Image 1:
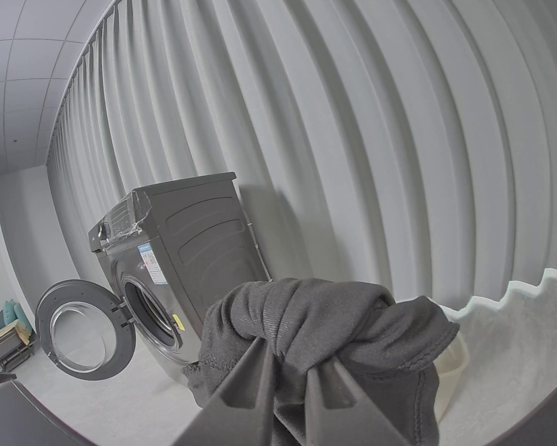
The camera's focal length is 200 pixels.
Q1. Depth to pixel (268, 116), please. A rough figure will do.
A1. 750mm.

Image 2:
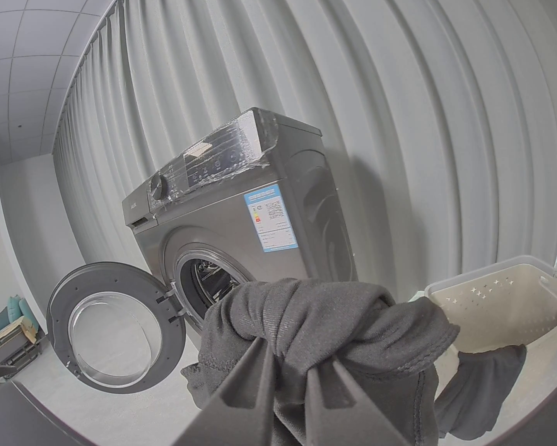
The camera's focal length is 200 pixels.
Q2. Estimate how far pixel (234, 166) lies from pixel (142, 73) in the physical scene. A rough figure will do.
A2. 1461mm.

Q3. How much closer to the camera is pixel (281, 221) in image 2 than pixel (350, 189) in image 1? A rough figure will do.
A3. 392mm.

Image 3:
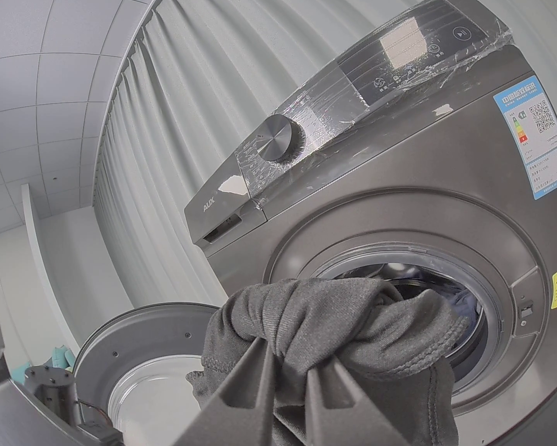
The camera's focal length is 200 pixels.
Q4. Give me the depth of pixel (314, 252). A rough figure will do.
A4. 286mm.

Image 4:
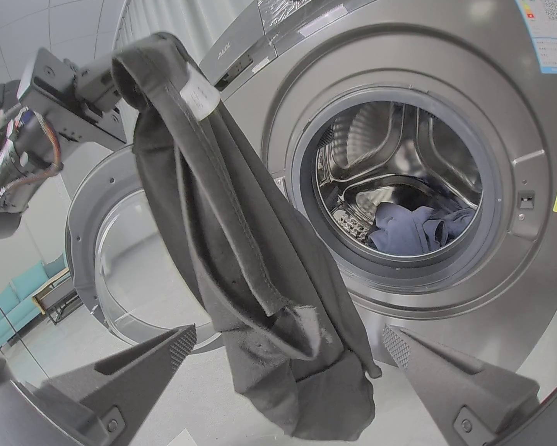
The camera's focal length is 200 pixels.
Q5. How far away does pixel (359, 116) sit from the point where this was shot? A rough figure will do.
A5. 495mm.

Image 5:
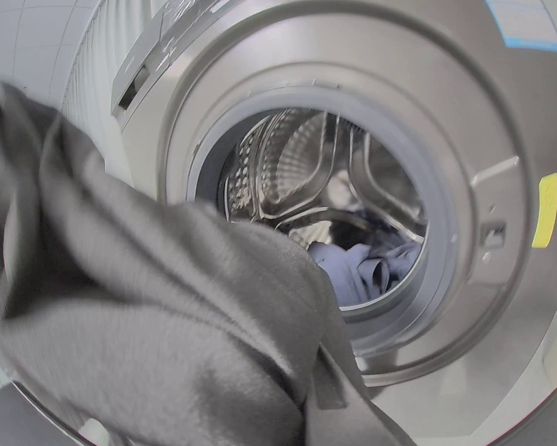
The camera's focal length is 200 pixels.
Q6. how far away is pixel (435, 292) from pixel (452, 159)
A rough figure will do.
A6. 119mm.

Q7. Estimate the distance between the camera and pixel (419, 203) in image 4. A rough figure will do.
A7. 482mm.

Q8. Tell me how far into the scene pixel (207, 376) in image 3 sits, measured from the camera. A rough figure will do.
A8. 81mm.

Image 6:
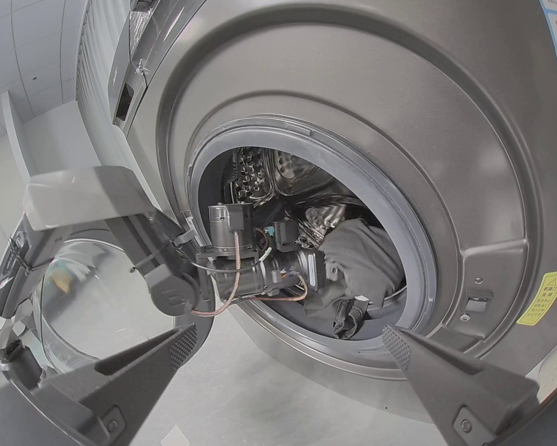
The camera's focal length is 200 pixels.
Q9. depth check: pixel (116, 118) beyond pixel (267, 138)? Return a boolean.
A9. True

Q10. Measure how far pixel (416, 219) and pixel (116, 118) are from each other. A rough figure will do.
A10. 465mm.

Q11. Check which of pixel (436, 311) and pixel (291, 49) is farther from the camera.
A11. Pixel (436, 311).

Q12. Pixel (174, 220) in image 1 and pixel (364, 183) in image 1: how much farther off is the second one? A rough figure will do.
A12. 216mm.

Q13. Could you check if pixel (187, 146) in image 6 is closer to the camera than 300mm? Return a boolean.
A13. True

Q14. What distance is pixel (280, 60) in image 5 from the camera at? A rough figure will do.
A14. 152mm.

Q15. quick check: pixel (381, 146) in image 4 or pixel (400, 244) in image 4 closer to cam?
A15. Pixel (400, 244) in image 4.

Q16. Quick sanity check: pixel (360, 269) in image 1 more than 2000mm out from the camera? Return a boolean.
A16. False

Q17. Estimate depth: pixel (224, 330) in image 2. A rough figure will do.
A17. 87mm.

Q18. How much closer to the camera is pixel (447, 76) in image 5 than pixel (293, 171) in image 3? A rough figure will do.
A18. 153mm.

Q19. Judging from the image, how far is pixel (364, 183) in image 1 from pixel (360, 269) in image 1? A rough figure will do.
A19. 366mm.

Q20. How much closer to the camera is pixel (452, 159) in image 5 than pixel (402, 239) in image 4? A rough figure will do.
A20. 272mm.

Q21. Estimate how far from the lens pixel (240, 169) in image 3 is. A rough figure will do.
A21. 302mm.

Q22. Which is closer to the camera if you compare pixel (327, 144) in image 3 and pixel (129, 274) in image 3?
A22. Pixel (327, 144) in image 3.

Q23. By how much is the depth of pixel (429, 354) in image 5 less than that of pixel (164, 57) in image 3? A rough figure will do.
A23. 951mm.

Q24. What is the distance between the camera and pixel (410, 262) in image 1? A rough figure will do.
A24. 717mm.

